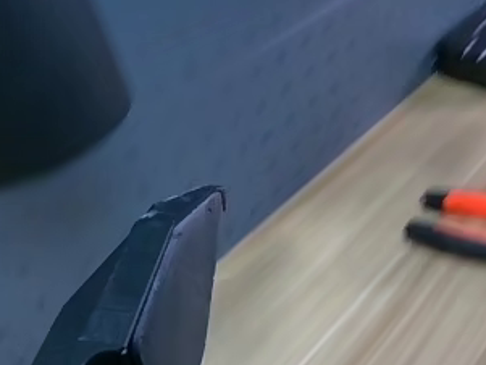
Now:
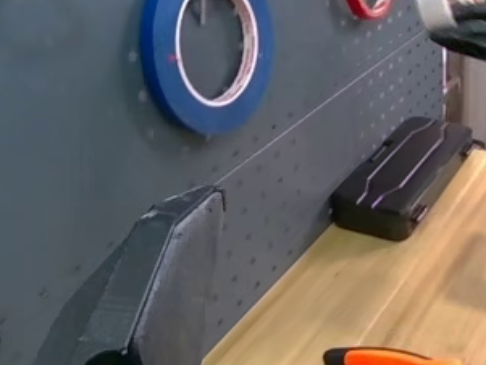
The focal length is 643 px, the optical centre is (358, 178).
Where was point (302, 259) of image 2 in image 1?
[404, 103]
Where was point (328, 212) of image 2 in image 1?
[434, 59]
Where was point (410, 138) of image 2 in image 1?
out of view
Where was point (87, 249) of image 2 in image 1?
[200, 55]
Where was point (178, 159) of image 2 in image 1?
out of view
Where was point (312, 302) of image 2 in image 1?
[412, 146]
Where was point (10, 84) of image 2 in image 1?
out of view
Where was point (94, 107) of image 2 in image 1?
out of view
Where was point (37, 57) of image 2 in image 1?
out of view
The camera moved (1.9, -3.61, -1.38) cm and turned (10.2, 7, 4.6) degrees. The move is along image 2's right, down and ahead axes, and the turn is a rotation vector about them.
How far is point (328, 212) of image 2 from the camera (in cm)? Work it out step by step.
Match in image 1: (434, 59)
Lens distortion: small
With the camera's turn undone = (434, 59) rotated by (-10.2, -7, -4.6) degrees = (349, 173)
Parallax in y = 173 - 212 = -39 px
Pixels from centre = 173 - 178 = -5 px
Depth = (focal length · move down - pixels from centre · move ahead) / parallax = (643 · (-3.61) - (-5) · (-1.38)) / (-39) = (-2321.23 - 6.9) / (-39) = -2328.13 / (-39) = 59.7 cm
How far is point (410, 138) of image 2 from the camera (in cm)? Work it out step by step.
Match in image 1: out of view, so can't triangulate
Depth by eye ≈ 69.3 cm
